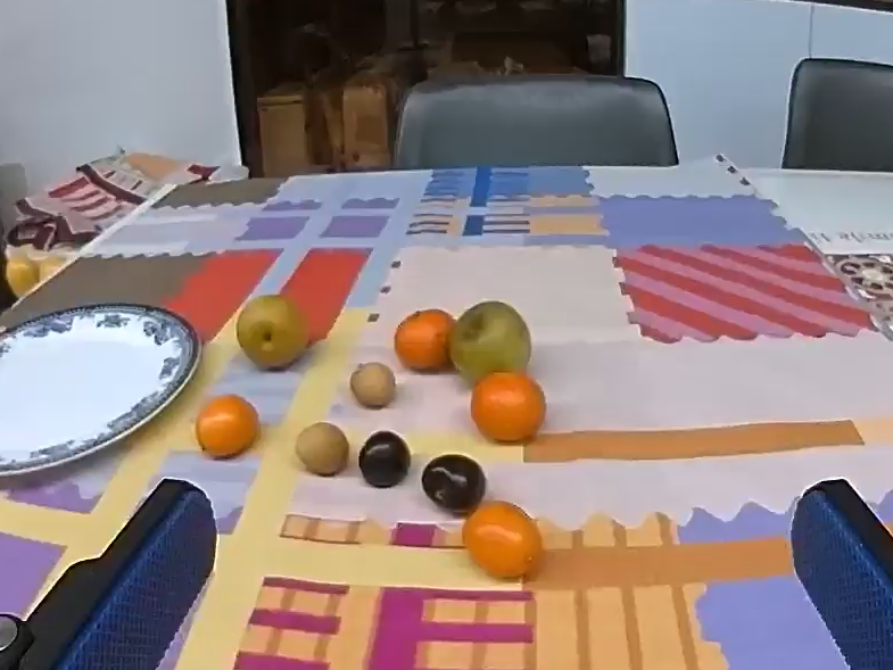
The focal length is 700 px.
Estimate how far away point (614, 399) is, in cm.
41.3
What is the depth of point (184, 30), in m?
1.681
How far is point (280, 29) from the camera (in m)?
1.515
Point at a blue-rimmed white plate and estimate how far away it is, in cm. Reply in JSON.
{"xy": [60, 383], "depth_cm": 41.6}
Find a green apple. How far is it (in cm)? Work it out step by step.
Pixel: (490, 337)
Edge pixels: (450, 350), (528, 330)
Size in the image = √((528 − 450)² + (350 − 330)²) = 81 px
True size ≈ 4.8 cm
Distance = focal length × true size / size in the image = 700 × 4.8 / 81 = 41.5 cm
